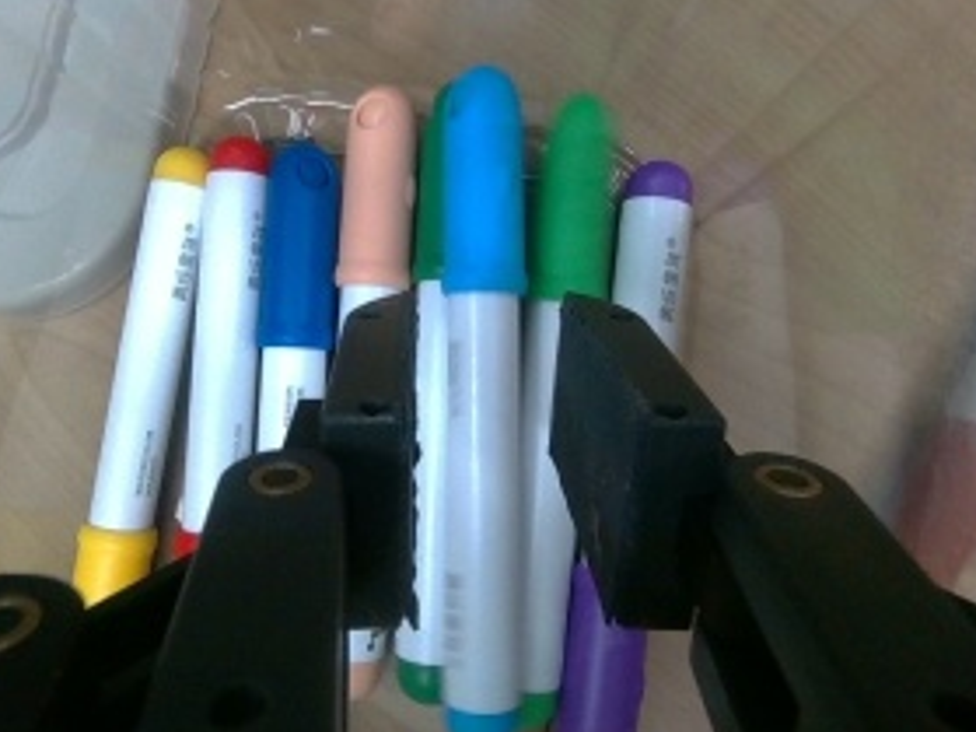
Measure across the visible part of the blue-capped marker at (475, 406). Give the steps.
True size ≈ 1.4 cm
Endpoints: (449, 406), (515, 406)
Apparent size = 515 - 449 = 66 px
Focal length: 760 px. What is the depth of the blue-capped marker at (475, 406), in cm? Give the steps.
Depth = focal length * true size / apparent size = 760 * 1.4 / 66 = 16.1 cm
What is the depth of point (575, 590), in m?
0.16
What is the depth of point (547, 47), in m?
0.19
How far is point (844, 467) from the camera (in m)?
0.17
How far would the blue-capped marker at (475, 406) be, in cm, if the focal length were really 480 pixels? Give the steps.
Depth = focal length * true size / apparent size = 480 * 1.4 / 66 = 10.2 cm
